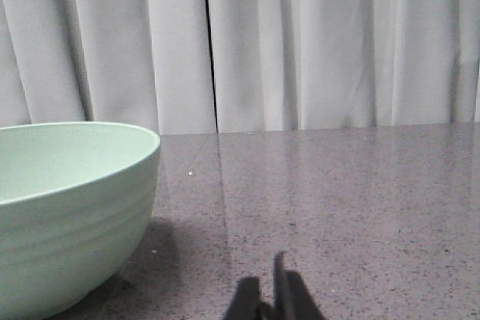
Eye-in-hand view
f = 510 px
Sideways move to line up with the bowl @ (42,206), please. Something like 11.2 centimeters to the left.
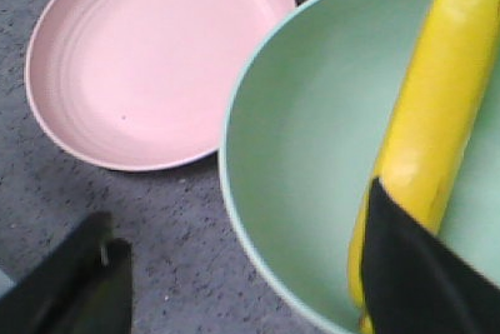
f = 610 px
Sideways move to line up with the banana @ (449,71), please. Something like 10.1 centimeters to the right.
